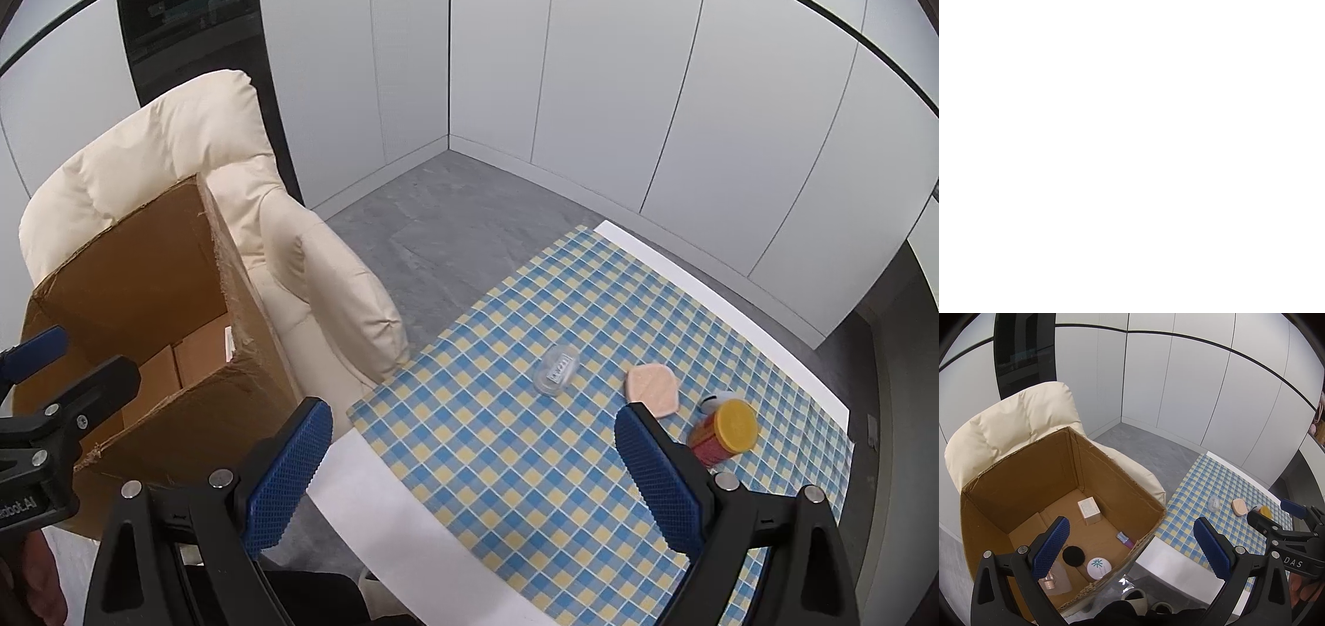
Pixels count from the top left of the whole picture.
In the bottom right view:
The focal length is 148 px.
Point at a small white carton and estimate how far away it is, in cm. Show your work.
Location: (1090, 511)
Endpoints: (1085, 498), (1095, 523)
Size in the image = sqrt((1095 - 1085)^2 + (523 - 498)^2) = 27 px
True size ≈ 6.8 cm
Distance = focal length * true size / size in the image = 148 * 6.8 / 27 = 37.3 cm
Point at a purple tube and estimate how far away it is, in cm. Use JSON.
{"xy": [1125, 540], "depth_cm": 34.5}
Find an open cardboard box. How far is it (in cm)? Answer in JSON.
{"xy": [1108, 467], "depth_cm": 26.4}
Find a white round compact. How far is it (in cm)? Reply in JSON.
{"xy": [1099, 568], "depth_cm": 28.1}
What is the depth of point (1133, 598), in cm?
50.2
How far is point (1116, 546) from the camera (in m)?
0.342
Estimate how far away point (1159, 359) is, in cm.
94.3
